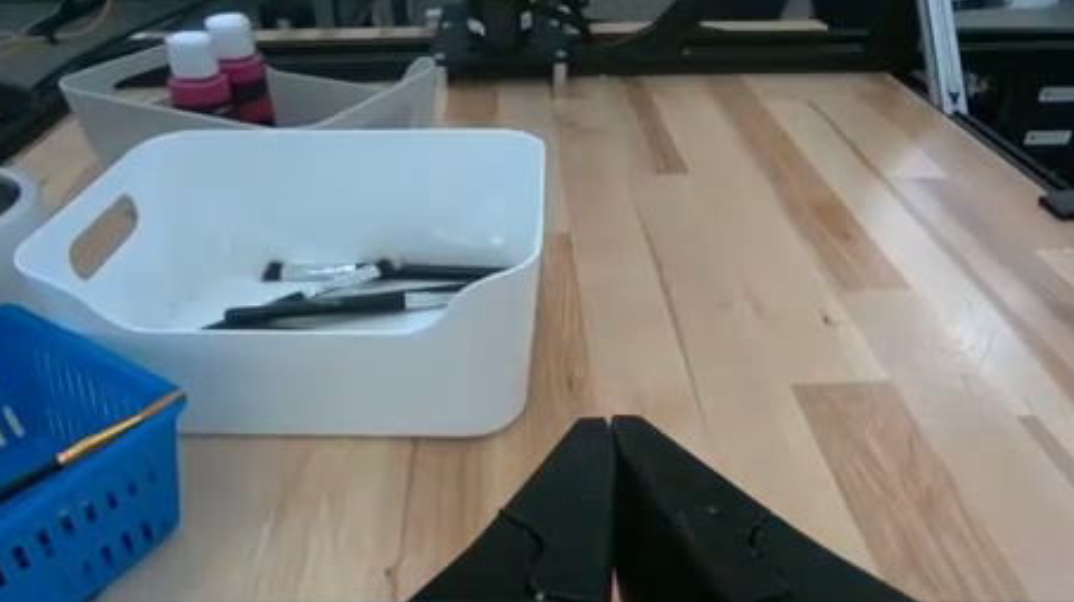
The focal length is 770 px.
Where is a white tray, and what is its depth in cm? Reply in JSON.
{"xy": [425, 195], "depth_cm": 39.1}
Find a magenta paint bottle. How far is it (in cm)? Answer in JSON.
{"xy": [228, 27], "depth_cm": 47.3}
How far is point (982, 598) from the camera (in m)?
0.253
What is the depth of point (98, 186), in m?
0.331
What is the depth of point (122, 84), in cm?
50.1
